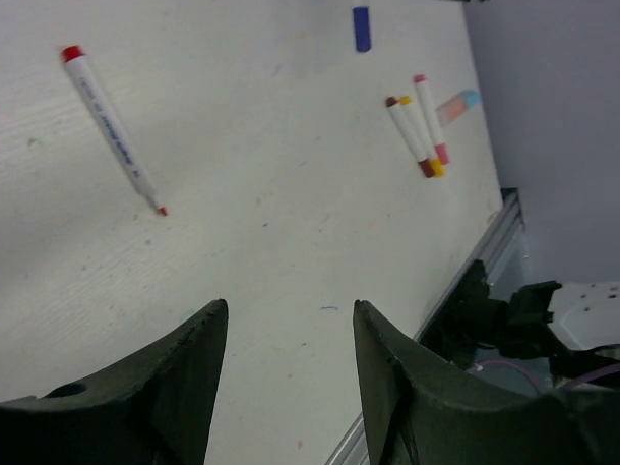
Compare the depth of point (202, 111) and point (477, 204); which is closer to the camera? Point (202, 111) sits closer.
What distance separates point (582, 22) from point (202, 111)? A rough figure will do. roughly 544 millimetres
Depth of point (178, 62) from the viewer? A rough figure will do. Roughly 280 millimetres from the viewpoint.
Depth reading at point (582, 22)? A rough figure will do. Close to 529 millimetres.
Find the distance between point (447, 277) and the camera. A rough figure will do. Its depth is about 560 millimetres.
Along the viewing direction, how far away is point (553, 397)? A rough figure will do. About 34 millimetres from the camera.
how far apart point (477, 204) and point (178, 62)
A rough figure will do. Estimated: 497 millimetres.
